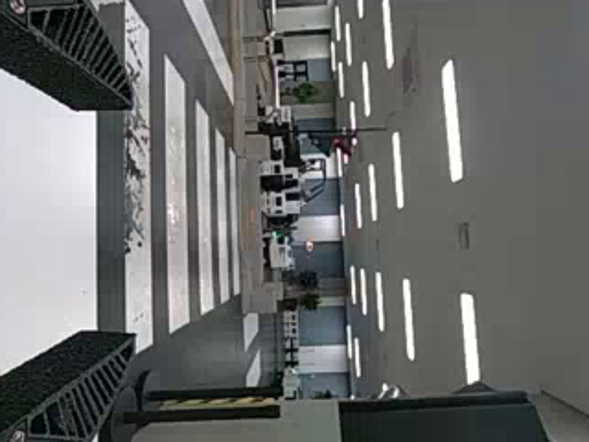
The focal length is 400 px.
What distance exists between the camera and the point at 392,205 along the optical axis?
7216 mm

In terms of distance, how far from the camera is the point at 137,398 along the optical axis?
2.418 metres

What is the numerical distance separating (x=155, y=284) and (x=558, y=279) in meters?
2.713

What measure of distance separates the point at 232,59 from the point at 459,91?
12.867 feet

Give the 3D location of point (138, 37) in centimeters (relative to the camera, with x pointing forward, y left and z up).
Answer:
(269.0, 106.6, 125.6)

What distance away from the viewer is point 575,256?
2453 millimetres

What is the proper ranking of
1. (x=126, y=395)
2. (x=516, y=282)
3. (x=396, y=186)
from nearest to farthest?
(x=126, y=395) → (x=516, y=282) → (x=396, y=186)

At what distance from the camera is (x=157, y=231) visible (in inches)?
114.12

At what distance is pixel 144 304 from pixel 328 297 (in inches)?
486.68

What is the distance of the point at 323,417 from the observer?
2.603m

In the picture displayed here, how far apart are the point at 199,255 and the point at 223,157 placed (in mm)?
1946

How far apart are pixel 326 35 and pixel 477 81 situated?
39.847ft

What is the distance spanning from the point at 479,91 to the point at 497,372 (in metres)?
2.497

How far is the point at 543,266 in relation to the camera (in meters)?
2.766

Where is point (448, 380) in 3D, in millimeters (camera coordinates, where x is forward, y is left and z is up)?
(4758, -1813, -1885)

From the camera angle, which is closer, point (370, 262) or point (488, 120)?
point (488, 120)

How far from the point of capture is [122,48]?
95.25 inches

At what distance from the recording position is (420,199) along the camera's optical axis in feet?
18.390

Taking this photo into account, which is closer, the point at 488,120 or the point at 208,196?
the point at 488,120

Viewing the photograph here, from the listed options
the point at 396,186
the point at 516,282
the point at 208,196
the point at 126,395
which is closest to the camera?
the point at 126,395

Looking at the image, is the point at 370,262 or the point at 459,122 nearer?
the point at 459,122

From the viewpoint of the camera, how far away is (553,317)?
2695mm

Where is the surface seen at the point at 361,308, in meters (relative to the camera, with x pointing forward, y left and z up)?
(11.435, -1.900, -2.489)
